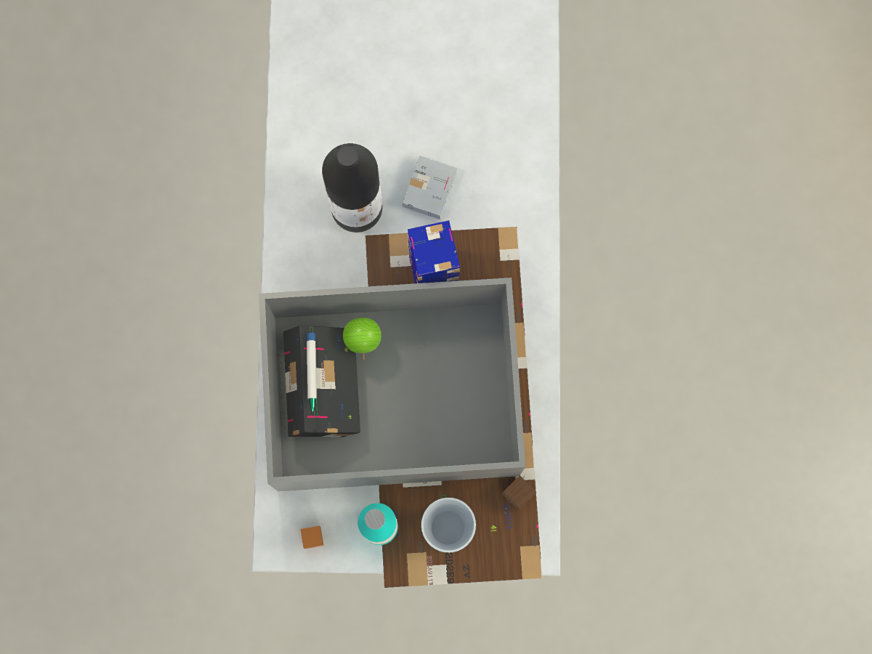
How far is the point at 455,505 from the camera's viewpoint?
2.542 meters

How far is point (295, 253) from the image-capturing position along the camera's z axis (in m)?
2.678

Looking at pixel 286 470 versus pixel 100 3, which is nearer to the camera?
pixel 286 470

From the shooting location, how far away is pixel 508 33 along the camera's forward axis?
2.748 m

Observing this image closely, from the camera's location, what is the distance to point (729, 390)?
3.478 m

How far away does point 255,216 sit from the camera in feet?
11.624

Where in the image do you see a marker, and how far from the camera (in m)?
[311, 370], 2.523 m

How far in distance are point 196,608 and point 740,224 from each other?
4.816 feet

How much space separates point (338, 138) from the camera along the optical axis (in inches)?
106.84

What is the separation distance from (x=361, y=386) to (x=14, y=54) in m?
1.473

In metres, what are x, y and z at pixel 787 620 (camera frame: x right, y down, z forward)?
(0.755, 0.630, 3.392)

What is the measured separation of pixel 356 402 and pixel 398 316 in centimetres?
17.3

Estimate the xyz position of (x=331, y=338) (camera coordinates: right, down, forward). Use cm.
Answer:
(-17.0, 2.0, 257.7)

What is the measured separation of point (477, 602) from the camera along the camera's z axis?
3.396 meters

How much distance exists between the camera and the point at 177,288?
351.4 centimetres

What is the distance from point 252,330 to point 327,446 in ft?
3.047

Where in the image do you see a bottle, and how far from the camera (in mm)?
(352, 187), 2438 mm

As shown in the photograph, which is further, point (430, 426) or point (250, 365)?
point (250, 365)

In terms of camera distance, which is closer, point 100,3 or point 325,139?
point 325,139
